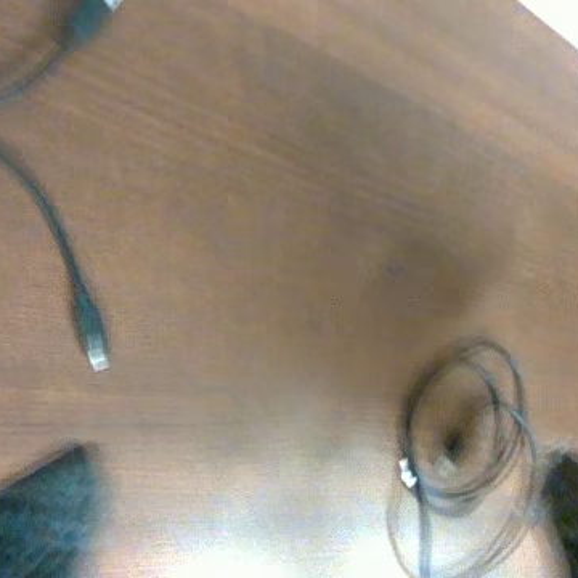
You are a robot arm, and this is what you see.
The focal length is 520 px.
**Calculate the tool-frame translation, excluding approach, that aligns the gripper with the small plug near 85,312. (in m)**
0.130 left, then 0.059 down

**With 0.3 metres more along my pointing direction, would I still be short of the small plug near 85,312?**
no

